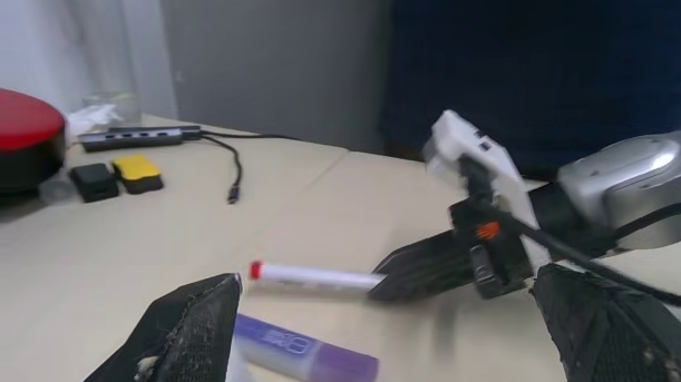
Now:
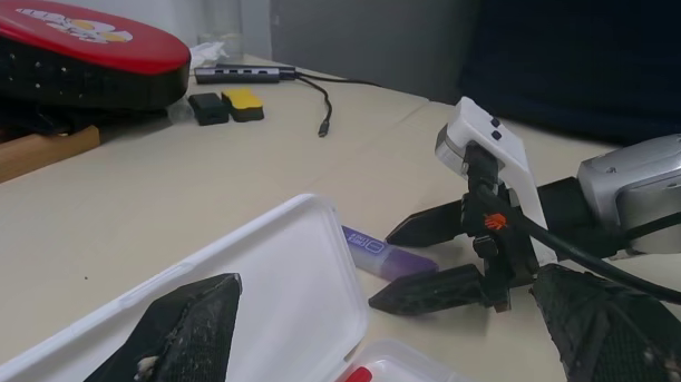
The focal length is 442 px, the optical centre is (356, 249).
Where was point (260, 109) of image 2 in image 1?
[157, 178]
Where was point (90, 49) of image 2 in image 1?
out of view
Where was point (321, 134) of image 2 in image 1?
[231, 200]
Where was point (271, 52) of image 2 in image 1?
[176, 111]
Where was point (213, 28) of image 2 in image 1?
[101, 89]
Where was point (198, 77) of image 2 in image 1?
[87, 145]
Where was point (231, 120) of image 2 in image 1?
[123, 193]
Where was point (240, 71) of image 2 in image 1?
[135, 135]
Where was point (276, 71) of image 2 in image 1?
[178, 132]
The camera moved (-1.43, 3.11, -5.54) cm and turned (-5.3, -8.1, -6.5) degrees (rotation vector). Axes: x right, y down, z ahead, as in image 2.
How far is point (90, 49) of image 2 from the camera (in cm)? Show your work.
In image 1: out of view, so can't triangulate
Depth by eye ≈ 39.6 cm
